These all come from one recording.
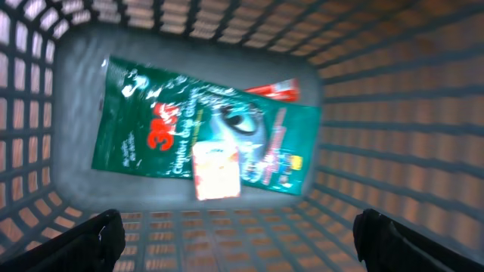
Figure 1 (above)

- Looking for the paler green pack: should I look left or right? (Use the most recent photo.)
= left
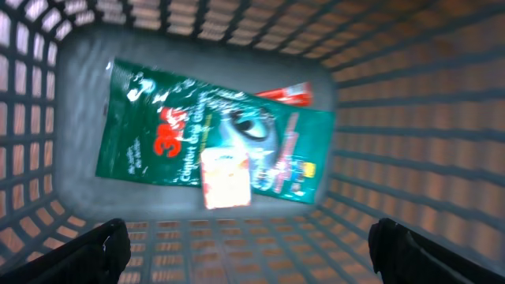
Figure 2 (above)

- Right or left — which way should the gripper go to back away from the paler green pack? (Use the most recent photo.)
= right
